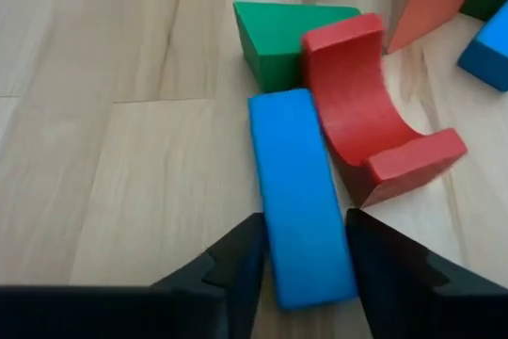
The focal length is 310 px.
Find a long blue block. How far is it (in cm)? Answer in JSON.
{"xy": [315, 282], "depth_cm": 8.9}
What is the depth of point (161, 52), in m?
0.143
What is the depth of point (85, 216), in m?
0.117
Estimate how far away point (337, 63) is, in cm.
11.2
